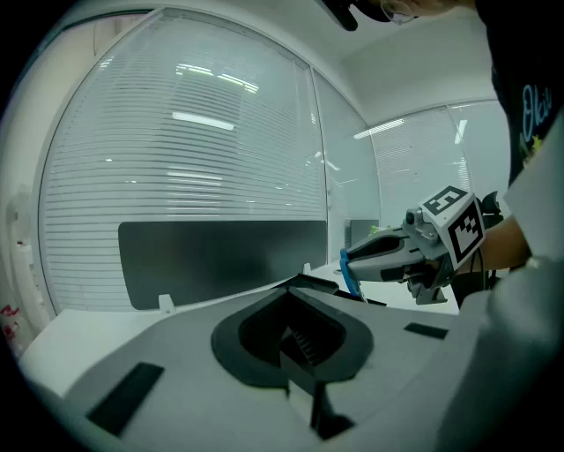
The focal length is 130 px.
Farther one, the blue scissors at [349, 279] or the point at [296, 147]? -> point at [296, 147]
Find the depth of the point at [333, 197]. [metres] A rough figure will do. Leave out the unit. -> 0.79
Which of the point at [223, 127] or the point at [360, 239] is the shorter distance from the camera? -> point at [223, 127]
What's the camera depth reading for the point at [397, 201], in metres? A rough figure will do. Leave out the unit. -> 1.36
